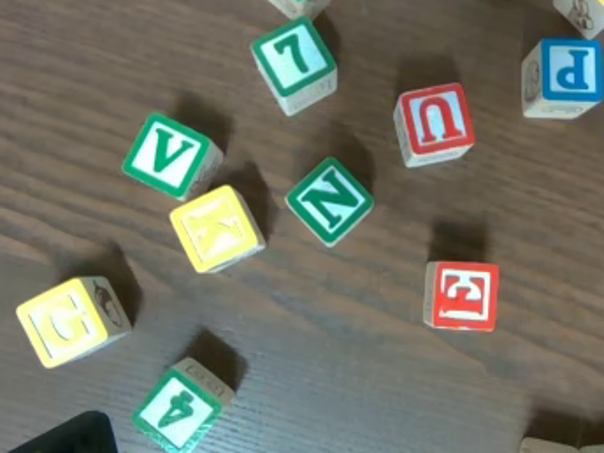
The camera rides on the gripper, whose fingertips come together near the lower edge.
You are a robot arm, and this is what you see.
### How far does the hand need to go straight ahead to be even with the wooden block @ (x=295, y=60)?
19.7 centimetres

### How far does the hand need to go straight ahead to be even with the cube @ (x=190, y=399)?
12.1 centimetres

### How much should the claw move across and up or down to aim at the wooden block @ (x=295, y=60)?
Left: 4.1 centimetres / up: 3.4 centimetres

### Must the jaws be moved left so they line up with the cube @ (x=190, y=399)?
Yes

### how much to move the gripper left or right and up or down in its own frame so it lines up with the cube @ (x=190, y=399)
Left: 8.5 centimetres / down: 9.7 centimetres

